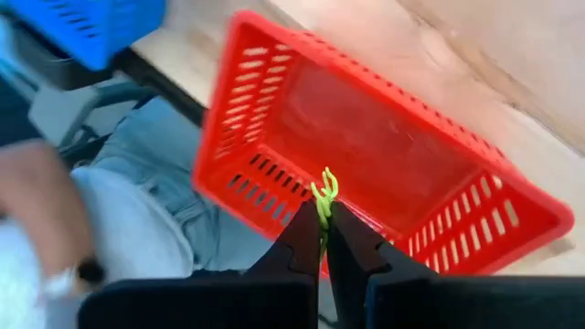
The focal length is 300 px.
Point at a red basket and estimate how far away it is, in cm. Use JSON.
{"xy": [307, 113], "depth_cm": 19.4}
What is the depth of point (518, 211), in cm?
12.7
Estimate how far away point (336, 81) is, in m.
0.175
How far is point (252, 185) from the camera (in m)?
0.200
